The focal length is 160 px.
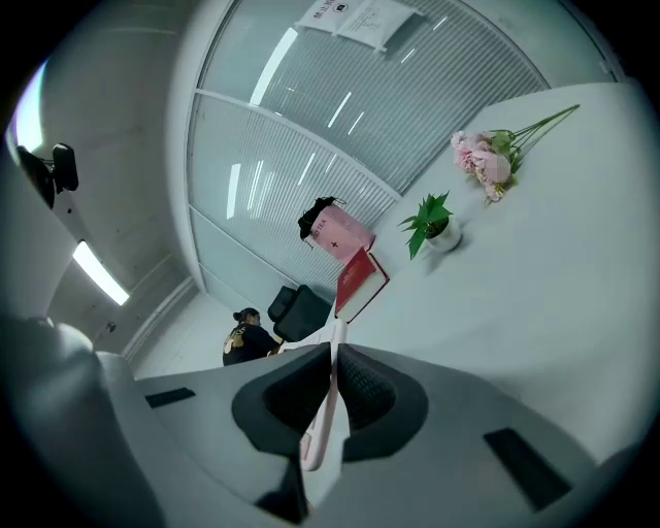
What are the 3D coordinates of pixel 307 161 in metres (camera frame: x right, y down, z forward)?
(-0.141, -0.588, 0.771)

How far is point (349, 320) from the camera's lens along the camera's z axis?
42.2 centimetres

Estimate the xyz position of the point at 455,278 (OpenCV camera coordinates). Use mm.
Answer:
(187, 19, 202)

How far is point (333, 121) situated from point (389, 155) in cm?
32.8

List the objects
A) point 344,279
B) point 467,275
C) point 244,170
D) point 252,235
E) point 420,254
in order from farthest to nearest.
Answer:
point 252,235 → point 244,170 → point 344,279 → point 420,254 → point 467,275

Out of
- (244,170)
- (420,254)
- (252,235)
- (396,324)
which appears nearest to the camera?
(396,324)

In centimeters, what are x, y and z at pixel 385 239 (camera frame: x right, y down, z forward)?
(20.5, -10.4, 59.0)

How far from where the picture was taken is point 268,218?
1.103m

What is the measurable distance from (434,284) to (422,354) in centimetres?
11.8

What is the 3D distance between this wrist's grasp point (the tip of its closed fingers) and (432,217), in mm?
224

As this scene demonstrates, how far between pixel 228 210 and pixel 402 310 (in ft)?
4.951

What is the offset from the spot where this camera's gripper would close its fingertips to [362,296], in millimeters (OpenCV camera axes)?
(84, 26, 289)

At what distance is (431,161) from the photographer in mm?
589

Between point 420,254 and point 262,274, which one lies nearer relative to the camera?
point 420,254

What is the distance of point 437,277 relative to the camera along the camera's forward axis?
0.781ft

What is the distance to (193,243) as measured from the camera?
1.716m

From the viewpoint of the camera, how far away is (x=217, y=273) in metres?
2.026

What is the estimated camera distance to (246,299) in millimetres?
2167

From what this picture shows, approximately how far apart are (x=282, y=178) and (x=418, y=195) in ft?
2.587

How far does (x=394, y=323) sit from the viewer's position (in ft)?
0.886

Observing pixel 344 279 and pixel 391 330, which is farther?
pixel 344 279

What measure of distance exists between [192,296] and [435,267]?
4.151 meters

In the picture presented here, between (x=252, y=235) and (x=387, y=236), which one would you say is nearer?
(x=387, y=236)

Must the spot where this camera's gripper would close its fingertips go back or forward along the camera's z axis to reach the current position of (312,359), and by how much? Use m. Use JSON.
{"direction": "back", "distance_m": 0.023}

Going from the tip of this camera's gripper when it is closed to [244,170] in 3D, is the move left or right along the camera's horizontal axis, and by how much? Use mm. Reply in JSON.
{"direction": "left", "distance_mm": 610}

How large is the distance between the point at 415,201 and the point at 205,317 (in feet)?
12.650

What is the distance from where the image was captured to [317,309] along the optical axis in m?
1.319
